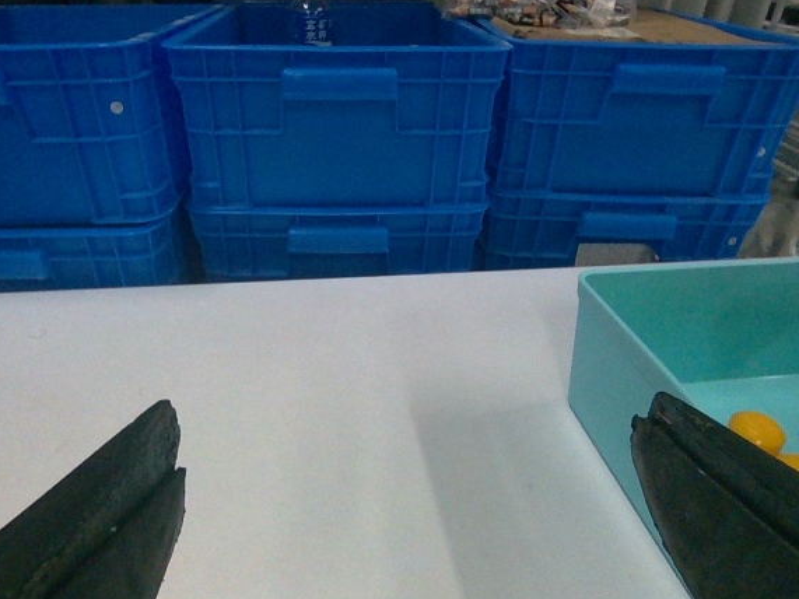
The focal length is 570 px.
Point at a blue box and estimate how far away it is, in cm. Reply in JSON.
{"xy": [598, 118], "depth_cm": 57.6}
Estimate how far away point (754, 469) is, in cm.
7.8
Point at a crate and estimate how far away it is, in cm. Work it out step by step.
Position in the image: (374, 118)
Edge pixels: (183, 107), (491, 102)
Size in pixels = √((491 − 183)² + (107 − 102)²) = 308 px
True size ≈ 28.6 cm
Distance from the camera = focal length × true size / size in pixels = 570 × 28.6 / 308 = 52.9 cm
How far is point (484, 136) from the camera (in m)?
0.552
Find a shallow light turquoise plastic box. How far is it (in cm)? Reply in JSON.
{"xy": [701, 332], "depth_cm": 39.7}
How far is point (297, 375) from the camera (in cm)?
43.5
